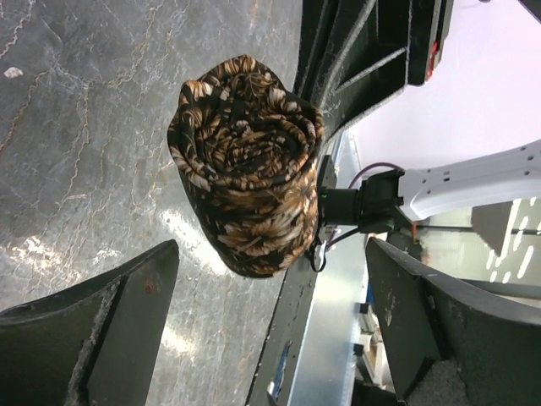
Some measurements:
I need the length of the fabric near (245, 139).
3.5 inches
